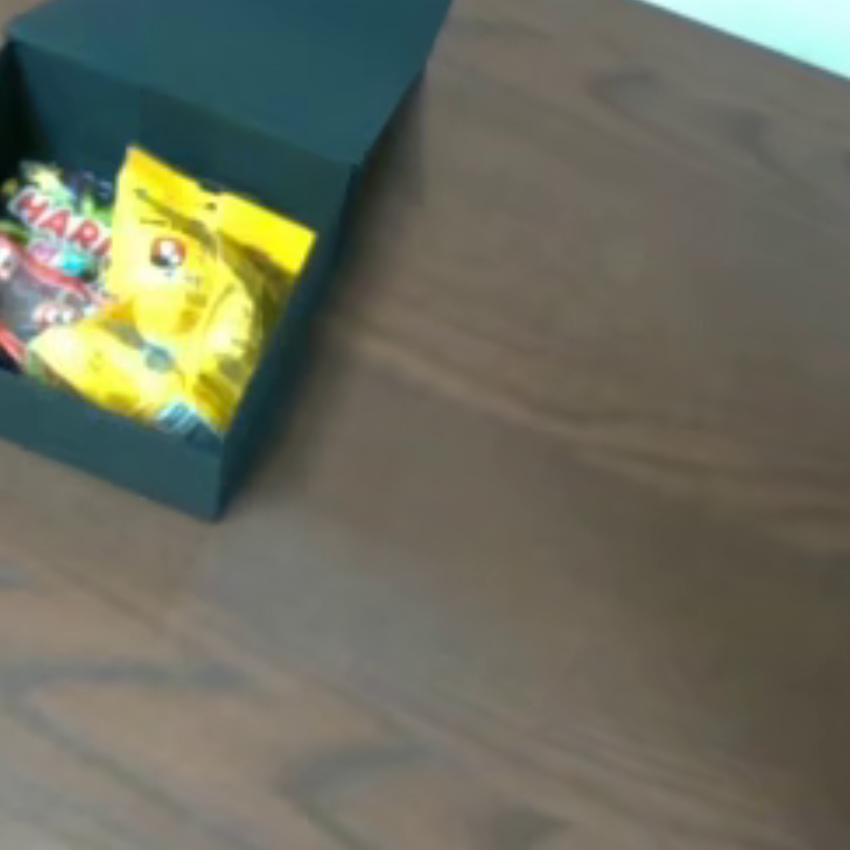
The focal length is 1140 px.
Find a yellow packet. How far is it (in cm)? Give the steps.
Location: (204, 264)
Edge pixels: (106, 269), (259, 345)
Size in the image = √((259 − 106)² + (345 − 269)²) = 171 px
Actual size ≈ 8.6 cm
Distance = focal length × actual size ÷ size in the image = 1140 × 8.6 ÷ 171 = 57.3 cm
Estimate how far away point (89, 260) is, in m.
0.60
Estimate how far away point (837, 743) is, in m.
0.54
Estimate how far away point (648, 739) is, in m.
0.54
